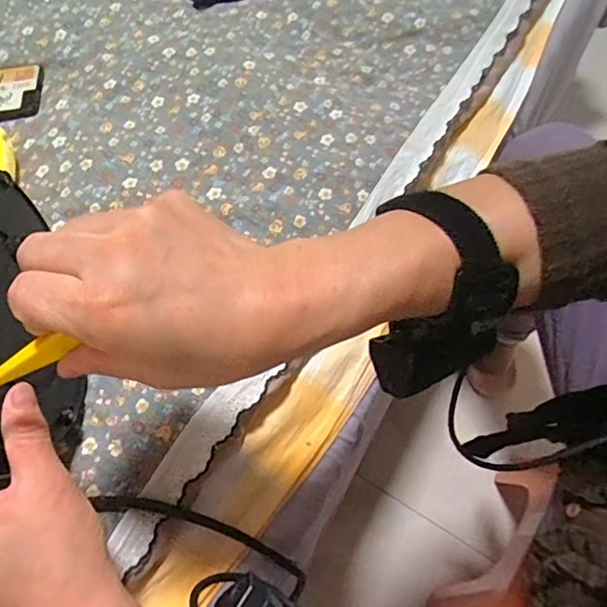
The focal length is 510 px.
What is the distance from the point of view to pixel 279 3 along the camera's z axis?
0.57 m

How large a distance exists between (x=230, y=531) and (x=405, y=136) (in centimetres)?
38.0

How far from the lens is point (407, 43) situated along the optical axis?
0.55 m

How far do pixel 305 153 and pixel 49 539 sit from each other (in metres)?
0.36

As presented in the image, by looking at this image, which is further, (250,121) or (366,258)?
(250,121)

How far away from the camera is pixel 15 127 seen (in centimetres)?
47.4

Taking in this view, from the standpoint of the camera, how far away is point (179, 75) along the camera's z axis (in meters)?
0.49

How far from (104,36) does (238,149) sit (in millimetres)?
222

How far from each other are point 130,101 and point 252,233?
19.3cm

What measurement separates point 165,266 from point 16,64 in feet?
1.54

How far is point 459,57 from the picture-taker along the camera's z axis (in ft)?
1.82

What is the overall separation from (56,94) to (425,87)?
38.6cm

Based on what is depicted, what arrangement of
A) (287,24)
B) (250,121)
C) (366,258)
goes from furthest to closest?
(287,24)
(250,121)
(366,258)

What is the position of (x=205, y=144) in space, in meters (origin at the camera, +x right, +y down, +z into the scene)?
(-0.092, -0.149, 0.461)

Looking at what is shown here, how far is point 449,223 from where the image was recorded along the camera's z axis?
0.837 feet

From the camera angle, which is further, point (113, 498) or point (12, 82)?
point (12, 82)

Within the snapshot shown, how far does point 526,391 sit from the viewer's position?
0.86m

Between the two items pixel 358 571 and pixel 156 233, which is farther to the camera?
pixel 358 571

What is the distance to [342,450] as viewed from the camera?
1.490 feet

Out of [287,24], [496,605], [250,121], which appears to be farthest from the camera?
[496,605]

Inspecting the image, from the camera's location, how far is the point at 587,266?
266mm

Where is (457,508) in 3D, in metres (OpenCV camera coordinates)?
(0.234, 0.313, 0.856)

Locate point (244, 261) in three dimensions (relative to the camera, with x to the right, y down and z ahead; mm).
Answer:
(-27, -20, 228)
